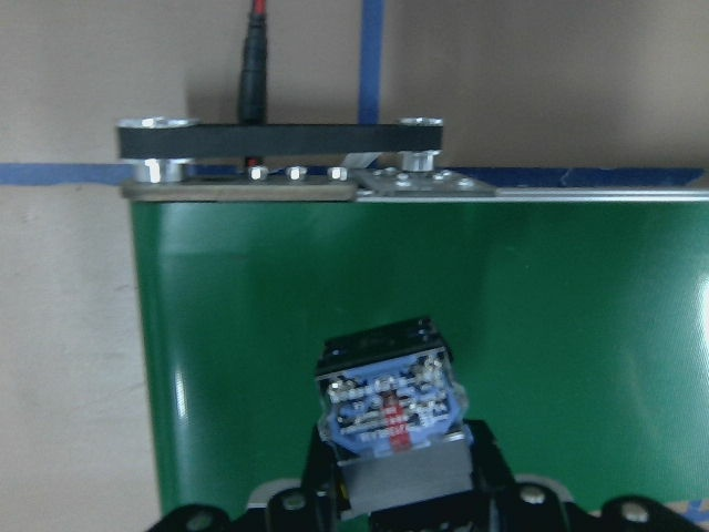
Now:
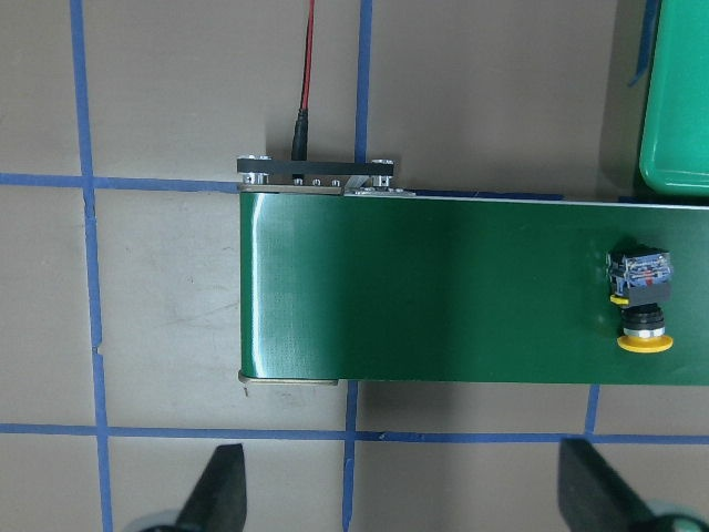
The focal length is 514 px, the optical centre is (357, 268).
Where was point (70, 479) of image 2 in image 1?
out of view
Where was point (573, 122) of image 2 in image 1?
out of view
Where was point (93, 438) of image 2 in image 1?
out of view
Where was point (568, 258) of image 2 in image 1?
out of view
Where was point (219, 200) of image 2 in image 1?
[101, 199]
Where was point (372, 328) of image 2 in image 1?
hidden
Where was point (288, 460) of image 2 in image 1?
out of view
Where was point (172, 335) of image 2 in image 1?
[37, 440]
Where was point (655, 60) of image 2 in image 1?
out of view
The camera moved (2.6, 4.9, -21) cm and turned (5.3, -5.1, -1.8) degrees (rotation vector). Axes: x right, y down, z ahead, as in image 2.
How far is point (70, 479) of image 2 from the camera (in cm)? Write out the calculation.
Same point in image 1: out of view, so can't triangulate
Estimated depth ≈ 51.2 cm
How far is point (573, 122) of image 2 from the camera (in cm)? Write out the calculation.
Same point in image 1: out of view, so can't triangulate
Estimated depth ≈ 46.1 cm
